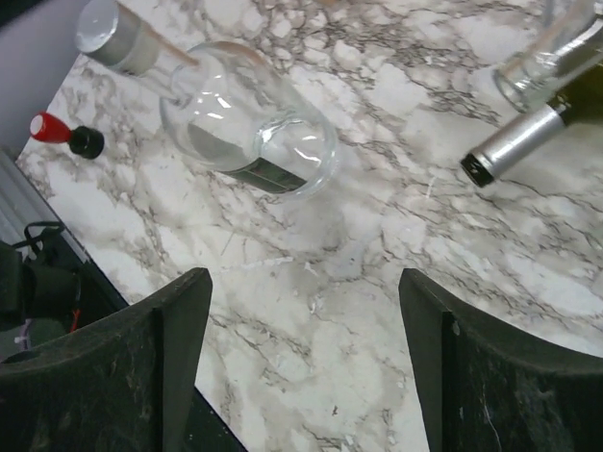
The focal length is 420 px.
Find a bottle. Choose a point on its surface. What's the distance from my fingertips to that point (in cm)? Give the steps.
Where the fingertips would meet: at (306, 277), depth ≈ 14.9 cm
Bottle: at (241, 122), depth ≈ 27.4 cm
Ahead = object depth - fingertip depth = 27.4 - 14.9 = 12.5 cm
Right of the fingertips ≈ -4.7 cm
Down from the fingertips ≈ -8.5 cm
Total distance = sqrt(ahead^2 + right^2 + down^2) = sqrt(12.5^2 + (-4.7)^2 + (-8.5)^2) = 15.8 cm
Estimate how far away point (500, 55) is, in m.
0.357
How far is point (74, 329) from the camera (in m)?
0.506
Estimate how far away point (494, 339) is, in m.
0.083
